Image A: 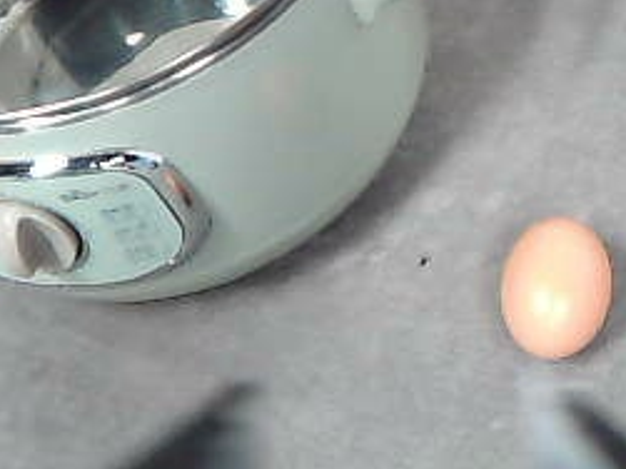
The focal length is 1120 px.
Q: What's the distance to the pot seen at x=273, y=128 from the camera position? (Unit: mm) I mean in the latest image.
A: Looks like 424mm.
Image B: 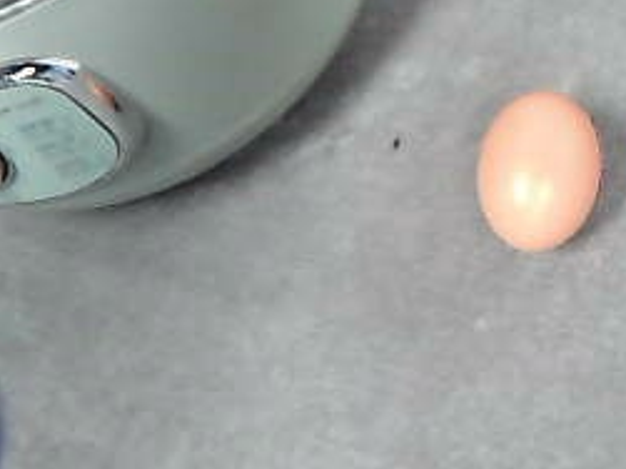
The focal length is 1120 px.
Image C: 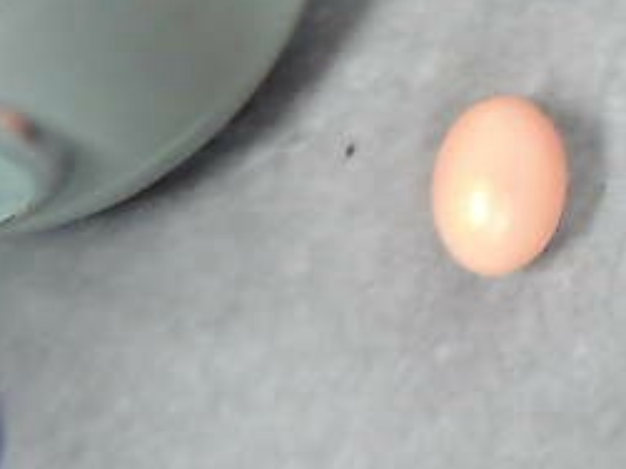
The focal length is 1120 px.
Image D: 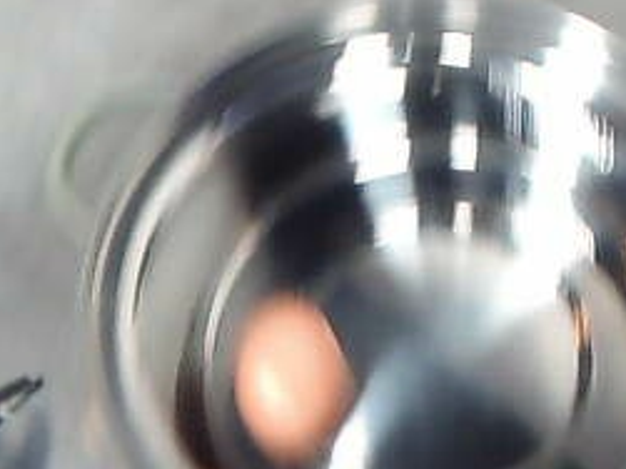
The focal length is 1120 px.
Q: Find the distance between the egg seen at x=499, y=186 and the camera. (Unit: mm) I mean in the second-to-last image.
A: I'd estimate 344mm.
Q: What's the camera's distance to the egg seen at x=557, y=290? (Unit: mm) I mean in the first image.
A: Close to 422mm.
